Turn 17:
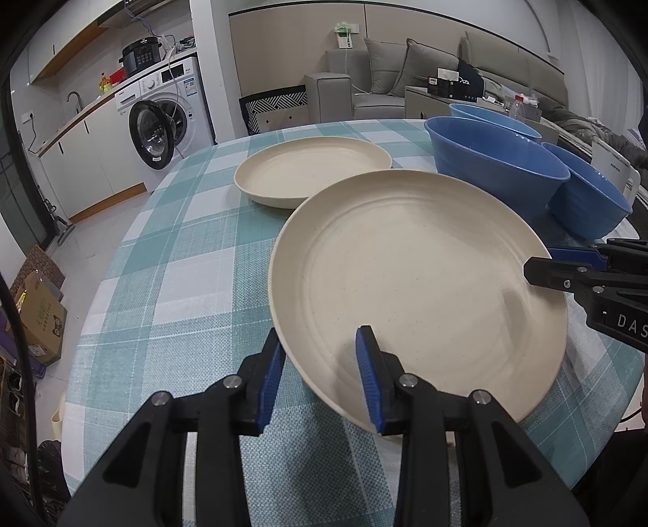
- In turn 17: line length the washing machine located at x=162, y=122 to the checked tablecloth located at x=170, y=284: 131.4 cm
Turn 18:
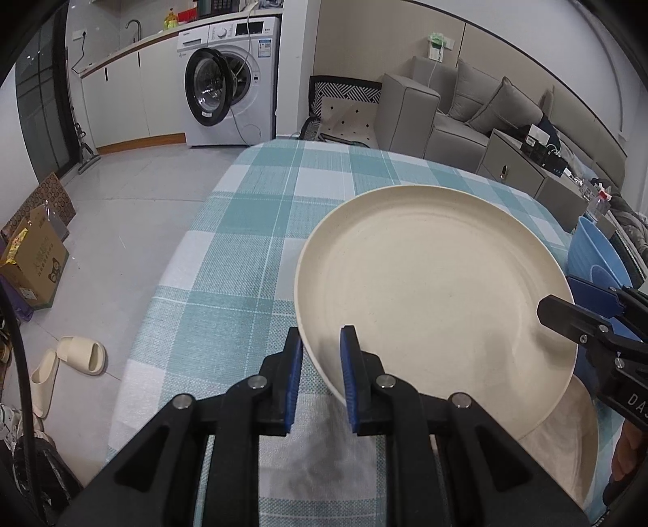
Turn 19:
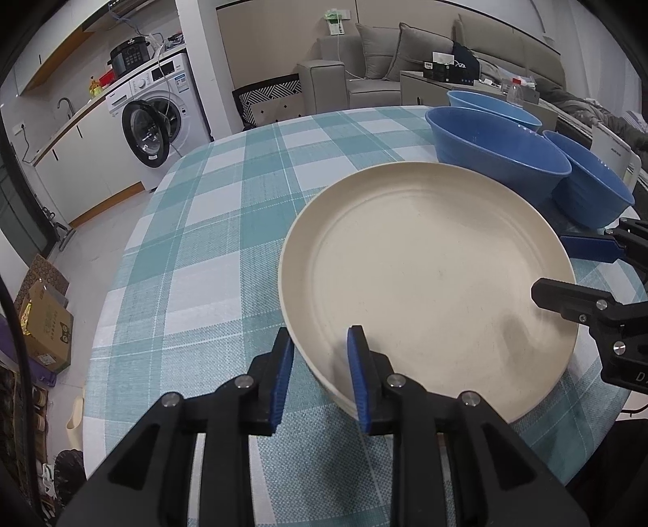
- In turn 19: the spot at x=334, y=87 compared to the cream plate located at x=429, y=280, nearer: the cream plate located at x=429, y=280
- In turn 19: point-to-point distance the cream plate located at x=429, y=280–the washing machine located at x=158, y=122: 145.4 cm
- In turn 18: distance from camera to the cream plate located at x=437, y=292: 16.2 cm
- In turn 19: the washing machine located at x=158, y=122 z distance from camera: 93.4 cm
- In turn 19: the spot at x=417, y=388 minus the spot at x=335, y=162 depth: -24.7 cm
